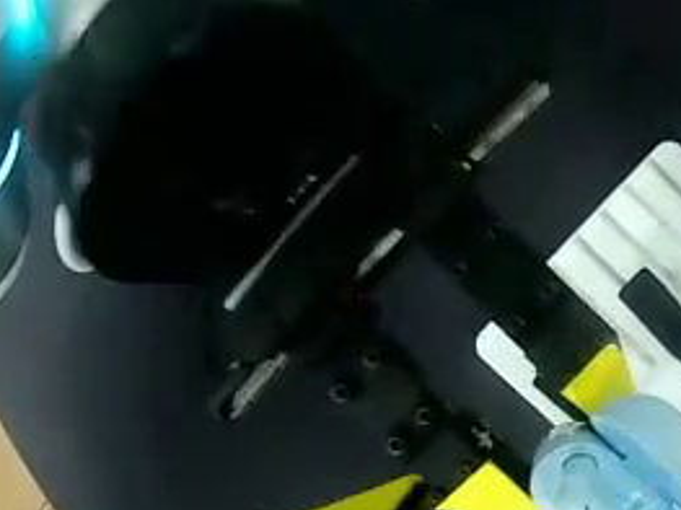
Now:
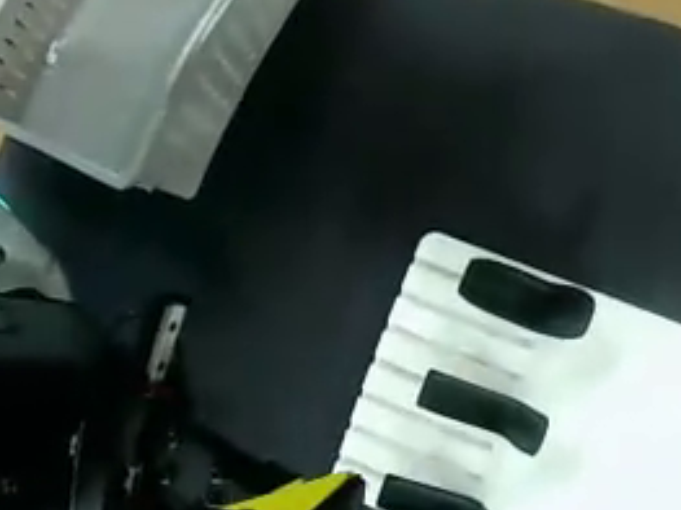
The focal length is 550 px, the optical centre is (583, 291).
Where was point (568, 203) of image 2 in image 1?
out of view
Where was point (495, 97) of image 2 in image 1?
out of view
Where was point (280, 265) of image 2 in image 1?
hidden
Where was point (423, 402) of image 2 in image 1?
[623, 295]
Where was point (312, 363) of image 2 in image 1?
[496, 214]
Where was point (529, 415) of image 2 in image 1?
out of view
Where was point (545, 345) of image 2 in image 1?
out of view
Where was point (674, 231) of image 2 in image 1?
out of view
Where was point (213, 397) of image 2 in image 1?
hidden
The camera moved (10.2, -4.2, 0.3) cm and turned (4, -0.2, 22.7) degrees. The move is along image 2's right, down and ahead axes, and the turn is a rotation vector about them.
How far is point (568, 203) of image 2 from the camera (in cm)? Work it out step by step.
Match in image 1: out of view, so can't triangulate
Depth by eye ≈ 31.0 cm
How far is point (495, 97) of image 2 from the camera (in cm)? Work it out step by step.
Match in image 1: out of view, so can't triangulate
Depth by eye ≈ 31.8 cm
